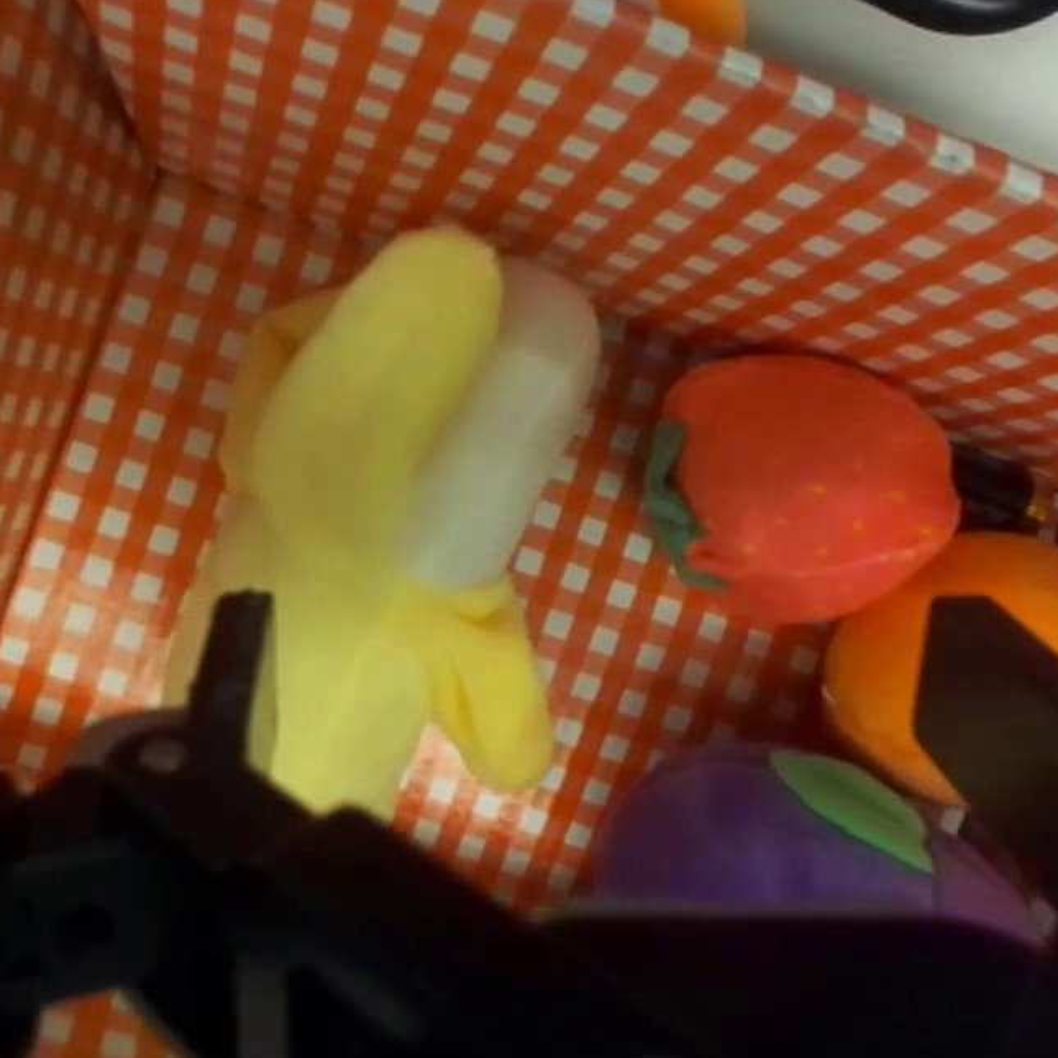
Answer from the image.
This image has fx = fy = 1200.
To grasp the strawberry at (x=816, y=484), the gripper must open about 5.3 cm.
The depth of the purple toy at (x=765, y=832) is 21.1 cm.
